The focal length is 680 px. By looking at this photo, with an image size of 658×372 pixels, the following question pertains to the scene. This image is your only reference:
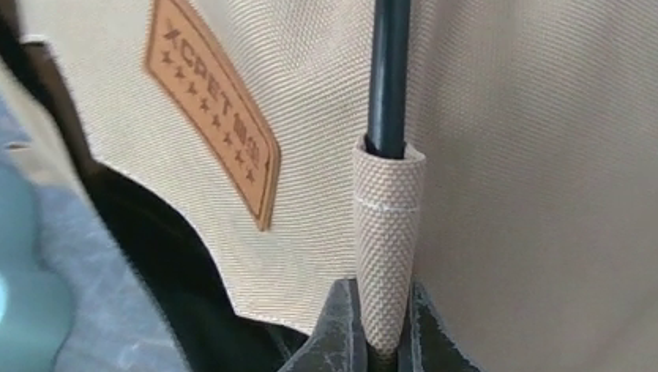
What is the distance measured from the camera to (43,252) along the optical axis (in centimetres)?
57.1

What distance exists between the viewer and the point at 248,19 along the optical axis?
14.5 centimetres

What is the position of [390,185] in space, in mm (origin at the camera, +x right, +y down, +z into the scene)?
(10, 0, 104)

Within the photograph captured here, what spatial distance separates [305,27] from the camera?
0.136 meters

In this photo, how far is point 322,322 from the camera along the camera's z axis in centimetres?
11.3

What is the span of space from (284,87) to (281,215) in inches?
1.13

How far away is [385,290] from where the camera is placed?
108mm

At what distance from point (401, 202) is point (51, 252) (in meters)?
0.521

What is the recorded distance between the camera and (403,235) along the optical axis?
10.7cm

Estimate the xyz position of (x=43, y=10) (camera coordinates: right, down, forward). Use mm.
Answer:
(-86, -53, 219)

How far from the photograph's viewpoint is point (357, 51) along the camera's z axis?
12.7 cm

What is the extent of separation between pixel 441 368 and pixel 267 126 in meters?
0.075

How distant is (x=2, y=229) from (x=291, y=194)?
1.563 ft

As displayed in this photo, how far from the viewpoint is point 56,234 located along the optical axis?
1.880ft

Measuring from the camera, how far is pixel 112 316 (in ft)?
1.719

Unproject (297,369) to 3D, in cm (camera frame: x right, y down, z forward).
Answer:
(-0.4, 2.5, 9.4)

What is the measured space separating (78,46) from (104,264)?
0.362 metres
